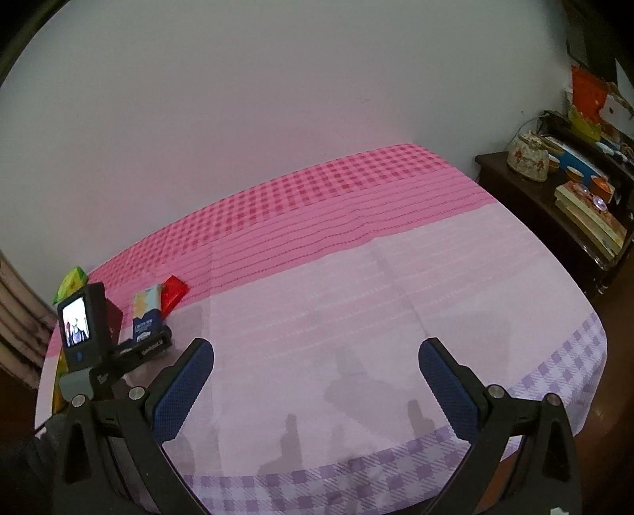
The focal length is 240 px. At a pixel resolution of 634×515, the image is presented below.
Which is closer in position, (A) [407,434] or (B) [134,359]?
(A) [407,434]

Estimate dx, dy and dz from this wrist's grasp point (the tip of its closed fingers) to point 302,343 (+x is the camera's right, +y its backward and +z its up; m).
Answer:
(-0.015, -0.120, -0.042)

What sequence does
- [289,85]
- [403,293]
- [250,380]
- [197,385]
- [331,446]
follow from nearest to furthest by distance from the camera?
[197,385]
[331,446]
[250,380]
[403,293]
[289,85]

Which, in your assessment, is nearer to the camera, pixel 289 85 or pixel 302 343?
pixel 302 343

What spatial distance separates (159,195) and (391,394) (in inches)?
23.77

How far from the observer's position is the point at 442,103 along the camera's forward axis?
0.451 metres

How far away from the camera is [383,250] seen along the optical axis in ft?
1.010

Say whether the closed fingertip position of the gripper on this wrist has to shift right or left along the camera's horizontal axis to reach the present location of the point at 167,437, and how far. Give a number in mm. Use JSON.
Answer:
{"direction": "left", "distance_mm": 52}

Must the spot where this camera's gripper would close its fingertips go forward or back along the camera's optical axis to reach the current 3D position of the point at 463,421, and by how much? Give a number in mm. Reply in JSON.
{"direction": "back", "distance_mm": 69}

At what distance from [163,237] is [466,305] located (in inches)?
23.87

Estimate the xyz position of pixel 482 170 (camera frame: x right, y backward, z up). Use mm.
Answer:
(502, -565, 297)

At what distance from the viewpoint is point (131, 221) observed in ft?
1.628

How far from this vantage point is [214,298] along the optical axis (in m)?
0.324

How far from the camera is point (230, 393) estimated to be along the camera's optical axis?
226 millimetres

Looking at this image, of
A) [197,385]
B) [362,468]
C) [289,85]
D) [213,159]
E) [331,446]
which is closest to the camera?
[197,385]

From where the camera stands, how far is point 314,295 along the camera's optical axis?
0.288m

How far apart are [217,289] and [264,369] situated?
0.150 metres

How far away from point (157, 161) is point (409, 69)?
61.4 centimetres

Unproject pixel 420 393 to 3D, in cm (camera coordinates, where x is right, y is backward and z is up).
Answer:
(9.4, -18.4, -11.2)

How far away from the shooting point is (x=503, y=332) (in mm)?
192

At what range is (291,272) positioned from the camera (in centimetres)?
32.2

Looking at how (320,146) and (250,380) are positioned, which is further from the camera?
(320,146)

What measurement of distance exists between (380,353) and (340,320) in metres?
0.057

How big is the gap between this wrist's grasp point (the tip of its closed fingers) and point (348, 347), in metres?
0.117

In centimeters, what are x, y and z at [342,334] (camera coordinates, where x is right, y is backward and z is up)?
(2.8, -24.6, -6.8)

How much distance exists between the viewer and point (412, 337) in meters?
0.223

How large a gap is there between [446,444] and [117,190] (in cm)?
74.8
